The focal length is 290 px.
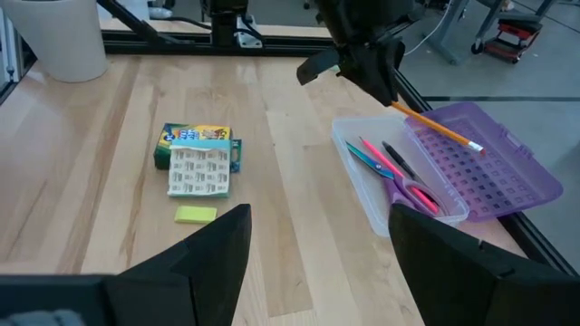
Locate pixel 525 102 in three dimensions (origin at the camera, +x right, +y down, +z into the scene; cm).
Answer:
(190.0, -50.3, 236.8)

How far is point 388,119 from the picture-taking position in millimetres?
503

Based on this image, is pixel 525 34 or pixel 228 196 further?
pixel 525 34

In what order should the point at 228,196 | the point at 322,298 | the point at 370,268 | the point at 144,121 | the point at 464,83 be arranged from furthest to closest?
1. the point at 464,83
2. the point at 144,121
3. the point at 228,196
4. the point at 370,268
5. the point at 322,298

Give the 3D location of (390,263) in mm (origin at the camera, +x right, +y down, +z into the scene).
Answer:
(119, 120, 352)

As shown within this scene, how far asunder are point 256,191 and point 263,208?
0.098ft

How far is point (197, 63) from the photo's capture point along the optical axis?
0.614m

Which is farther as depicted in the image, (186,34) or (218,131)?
(186,34)

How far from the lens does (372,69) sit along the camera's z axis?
356 millimetres

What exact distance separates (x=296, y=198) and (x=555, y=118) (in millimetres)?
2778

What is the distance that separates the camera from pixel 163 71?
0.576 metres

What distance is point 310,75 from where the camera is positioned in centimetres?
33.3

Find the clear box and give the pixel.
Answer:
(379,200)

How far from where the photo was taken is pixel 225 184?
38.3 cm

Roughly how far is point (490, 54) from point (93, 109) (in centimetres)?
359.4

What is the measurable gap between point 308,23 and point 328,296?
3.069 m

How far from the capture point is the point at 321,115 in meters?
0.542

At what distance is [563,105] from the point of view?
2.422 m
